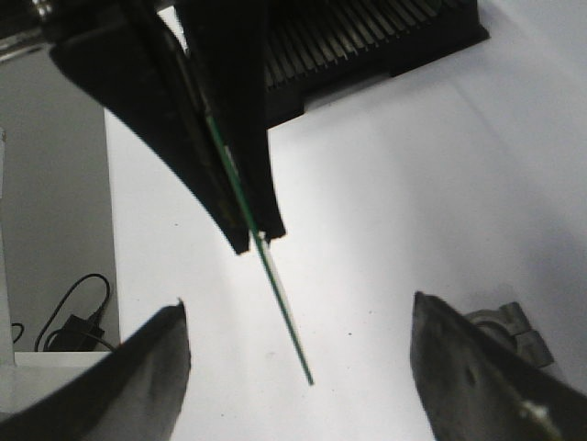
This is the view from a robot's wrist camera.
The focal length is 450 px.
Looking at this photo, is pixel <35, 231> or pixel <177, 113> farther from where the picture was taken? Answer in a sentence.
It would be pixel <35, 231>.
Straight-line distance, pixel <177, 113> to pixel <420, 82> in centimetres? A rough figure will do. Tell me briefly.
Straight line: 33 cm.
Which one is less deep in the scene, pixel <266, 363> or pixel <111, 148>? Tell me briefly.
Looks like pixel <266, 363>.
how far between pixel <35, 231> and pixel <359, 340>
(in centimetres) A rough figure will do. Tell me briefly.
Around 146 cm, point to point.
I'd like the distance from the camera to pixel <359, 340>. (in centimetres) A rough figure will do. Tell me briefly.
Roughly 29 cm.
